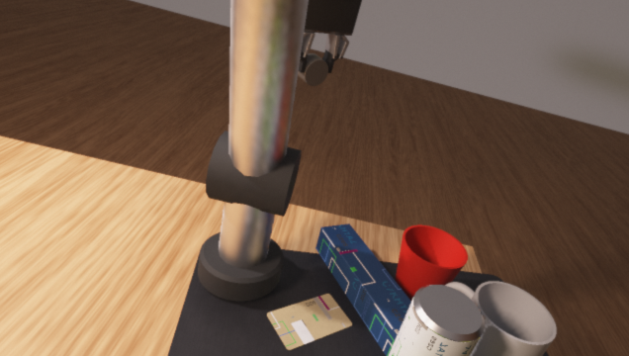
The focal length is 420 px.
(1) Taking depth into account, what's the distance between the box located at (364,283) and the mug located at (500,350)?
Solution: Roughly 16.4 cm.
(2) Between point (437,329) and the mug located at (500,350), which is at greater depth?
Solution: The mug located at (500,350).
(3) So is the cylinder located at (314,70) further from the camera than 180 cm, would you say?
Solution: No.
(4) How far into the scene is the card located at (309,320), counting from the camera?
Solution: Roughly 48.0 cm.
(5) Does the camera see the box located at (364,283) from a shorter distance than point (404,148)?
Solution: Yes.
(6) Measure how far point (551,241) and the cylinder located at (314,70) are from each other.
Solution: Roughly 184.5 cm.
(7) depth from camera for point (464,329)
Solution: Roughly 34.4 cm.
(8) Estimate the camera's range to point (202,175).
Solution: Roughly 192.3 cm.
